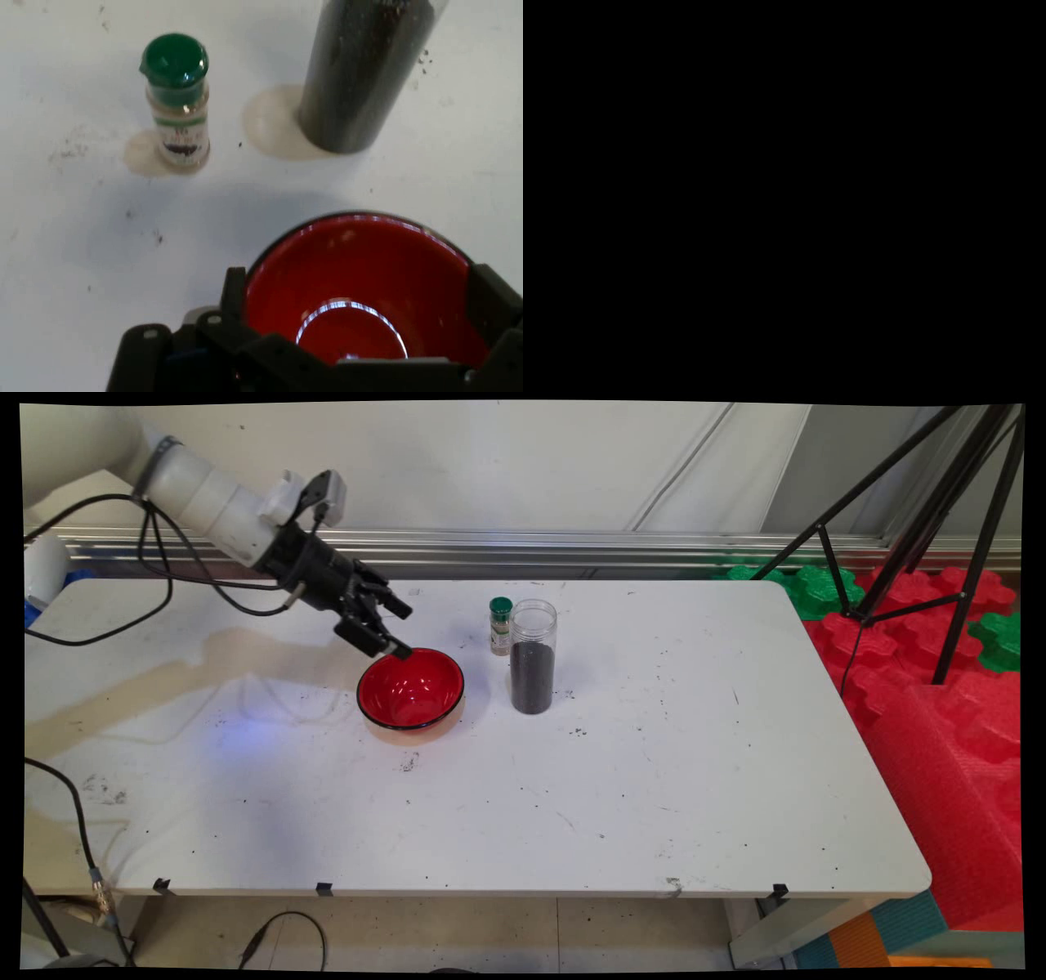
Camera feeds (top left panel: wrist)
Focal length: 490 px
| the small spice bottle at (177, 106) measured width | 36mm |
| depth at the small spice bottle at (177, 106) | 292mm |
